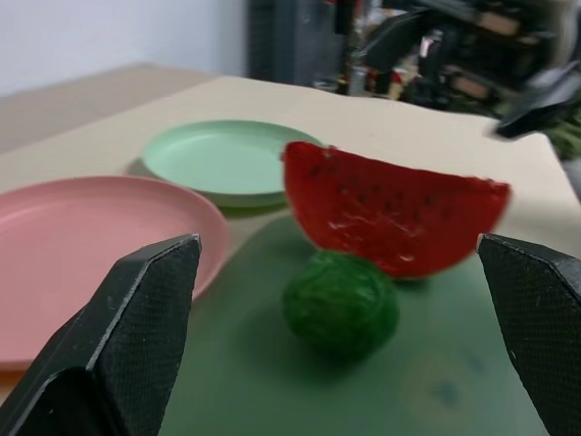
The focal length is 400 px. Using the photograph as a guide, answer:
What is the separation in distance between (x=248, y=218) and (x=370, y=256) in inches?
4.35

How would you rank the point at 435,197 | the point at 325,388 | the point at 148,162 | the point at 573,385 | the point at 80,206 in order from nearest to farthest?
the point at 573,385
the point at 325,388
the point at 435,197
the point at 80,206
the point at 148,162

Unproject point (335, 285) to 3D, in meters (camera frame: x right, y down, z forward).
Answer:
(0.023, 0.034, 0.205)

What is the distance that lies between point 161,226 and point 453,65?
0.784 ft

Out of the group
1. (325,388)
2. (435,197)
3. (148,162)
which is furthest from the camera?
(148,162)

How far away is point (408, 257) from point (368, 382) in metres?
0.100

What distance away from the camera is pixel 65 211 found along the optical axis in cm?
33.6

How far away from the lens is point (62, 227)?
0.318 metres

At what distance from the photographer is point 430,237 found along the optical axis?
0.885ft

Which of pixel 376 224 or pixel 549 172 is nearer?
pixel 376 224

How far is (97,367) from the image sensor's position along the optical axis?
5.8 centimetres

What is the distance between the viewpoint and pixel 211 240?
29.8 centimetres

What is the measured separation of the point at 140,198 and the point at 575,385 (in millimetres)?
341

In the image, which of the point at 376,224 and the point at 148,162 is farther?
the point at 148,162

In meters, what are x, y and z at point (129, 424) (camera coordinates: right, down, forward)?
(-0.025, 0.033, 0.064)

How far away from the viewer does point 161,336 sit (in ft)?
0.255

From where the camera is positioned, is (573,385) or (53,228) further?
(53,228)

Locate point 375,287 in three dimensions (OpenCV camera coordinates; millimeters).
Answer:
(44, 36, 209)

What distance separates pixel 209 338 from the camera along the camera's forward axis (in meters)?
0.226

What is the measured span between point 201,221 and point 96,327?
26.2 centimetres

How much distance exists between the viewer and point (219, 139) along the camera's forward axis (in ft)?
1.656

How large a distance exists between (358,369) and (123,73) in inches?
30.97

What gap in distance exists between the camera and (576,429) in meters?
0.065
